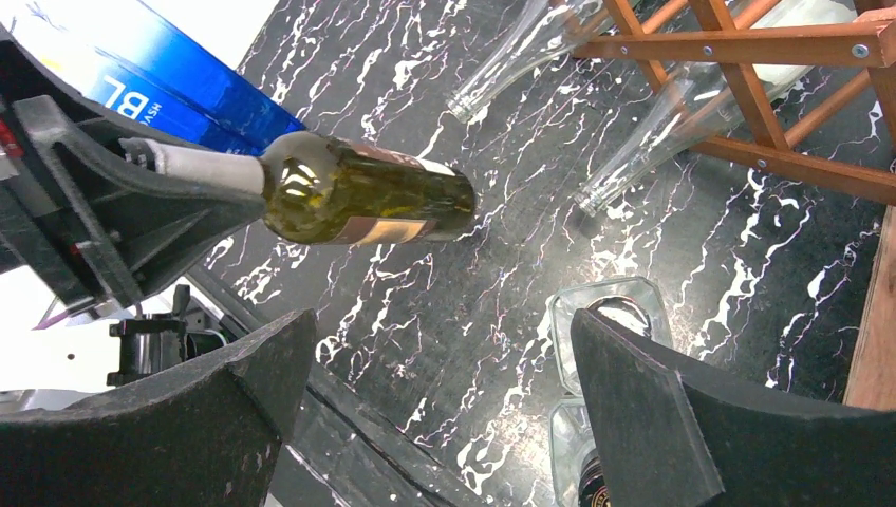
What's the horizontal offset of the wine bottle near 364,194 from the tool tip in this view? 2.1 in to the left
How far should the end effector advance along its axis to be level with the wine bottle near 364,194? About 5.8 in
